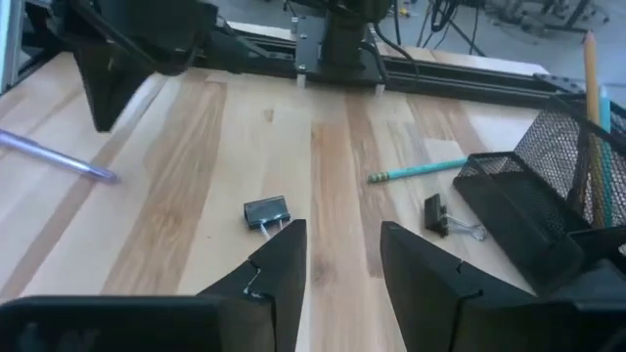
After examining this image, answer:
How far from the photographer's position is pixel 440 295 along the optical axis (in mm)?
66

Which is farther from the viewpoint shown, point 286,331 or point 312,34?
point 312,34

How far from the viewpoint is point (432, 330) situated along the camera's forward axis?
70 mm

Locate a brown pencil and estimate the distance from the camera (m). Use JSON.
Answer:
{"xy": [592, 89], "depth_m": 0.264}

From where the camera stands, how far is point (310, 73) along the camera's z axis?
15.86 inches

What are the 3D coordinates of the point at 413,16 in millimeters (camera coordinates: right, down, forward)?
(1075, -1771, 3452)

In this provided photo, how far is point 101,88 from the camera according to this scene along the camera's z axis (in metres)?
0.23

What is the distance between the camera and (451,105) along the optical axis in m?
0.44

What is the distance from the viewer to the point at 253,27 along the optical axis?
0.54 meters

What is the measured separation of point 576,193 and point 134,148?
39.8cm

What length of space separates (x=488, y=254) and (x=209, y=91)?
1.113 feet

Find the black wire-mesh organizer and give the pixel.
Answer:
[548, 209]

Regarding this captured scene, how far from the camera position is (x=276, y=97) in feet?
1.29

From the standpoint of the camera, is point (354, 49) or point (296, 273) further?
point (354, 49)

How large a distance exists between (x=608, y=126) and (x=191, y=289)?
1.154 ft

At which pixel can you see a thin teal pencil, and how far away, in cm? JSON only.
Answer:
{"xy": [421, 170], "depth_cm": 32.4}

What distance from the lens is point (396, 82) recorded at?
0.44 meters

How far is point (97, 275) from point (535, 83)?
0.61m

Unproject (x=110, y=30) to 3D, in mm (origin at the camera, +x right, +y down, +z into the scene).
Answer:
(-124, -89, 191)

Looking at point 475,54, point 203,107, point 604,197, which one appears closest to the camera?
point 604,197
